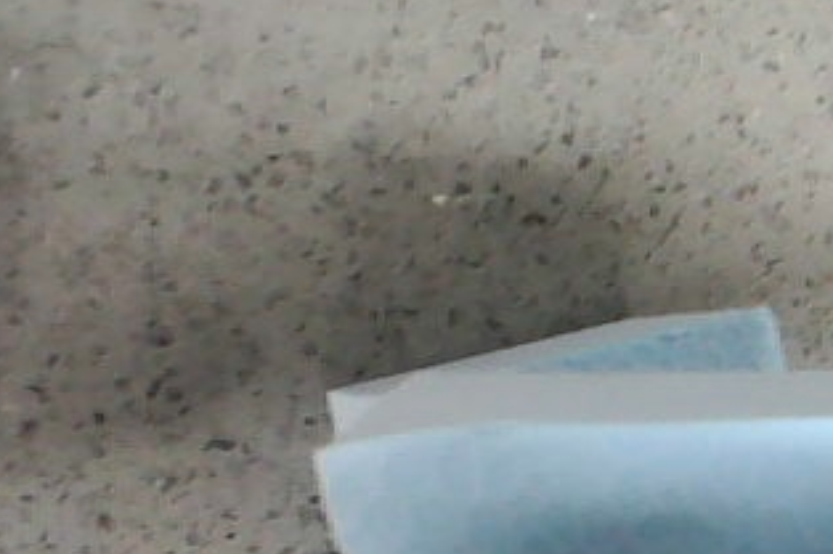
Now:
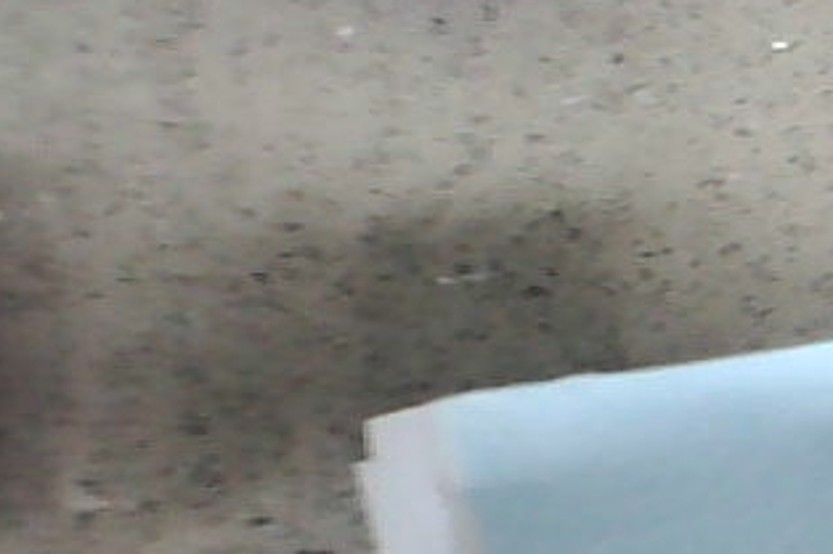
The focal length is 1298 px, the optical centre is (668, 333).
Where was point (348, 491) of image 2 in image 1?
[324, 417]
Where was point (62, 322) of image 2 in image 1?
[24, 210]
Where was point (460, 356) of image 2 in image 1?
[453, 282]
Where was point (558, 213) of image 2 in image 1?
[568, 137]
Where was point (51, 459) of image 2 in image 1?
out of view
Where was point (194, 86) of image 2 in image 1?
out of view
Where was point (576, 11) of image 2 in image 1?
out of view
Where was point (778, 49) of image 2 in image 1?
out of view
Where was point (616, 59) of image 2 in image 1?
out of view
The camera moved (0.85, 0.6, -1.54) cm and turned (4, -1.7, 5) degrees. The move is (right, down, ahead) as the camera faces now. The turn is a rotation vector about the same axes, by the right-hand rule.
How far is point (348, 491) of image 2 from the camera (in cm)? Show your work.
Same point in image 1: (324, 417)
Lens distortion: small
Corrected for the turn = (324, 417) rotated by (-4, 1.7, -5) degrees = (375, 536)
Shift in y = 536 - 491 = 45 px
Pixels from centre = 536 - 333 = 203 px
Depth = (focal length * move down - pixels from centre * move ahead) / shift = (1298 * 0.6 - 203 * (-1.54)) / 45 = (778.8 - (-312.62)) / 45 = 1091.42 / 45 = 24.3 cm
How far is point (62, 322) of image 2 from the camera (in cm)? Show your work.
Same point in image 1: (24, 210)
Lens distortion: small
Corrected for the turn = (24, 210) rotated by (-4, 1.7, -5) degrees = (69, 356)
Shift in y = 356 - 322 = 34 px
Pixels from centre = 356 - 333 = 23 px
Depth = (focal length * move down - pixels from centre * move ahead) / shift = (1298 * 0.6 - 23 * (-1.54)) / 34 = (778.8 - (-35.42)) / 34 = 814.22 / 34 = 23.9 cm
